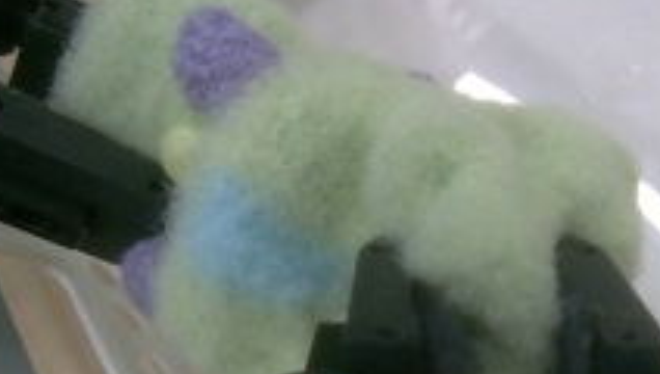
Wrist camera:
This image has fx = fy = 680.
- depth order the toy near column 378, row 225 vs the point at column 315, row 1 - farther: The point at column 315, row 1
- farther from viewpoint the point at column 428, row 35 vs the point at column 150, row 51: The point at column 428, row 35
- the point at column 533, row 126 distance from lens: 9.2 cm
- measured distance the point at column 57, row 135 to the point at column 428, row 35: 13.4 cm
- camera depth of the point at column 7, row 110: 9.7 cm
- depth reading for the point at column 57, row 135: 9.8 cm
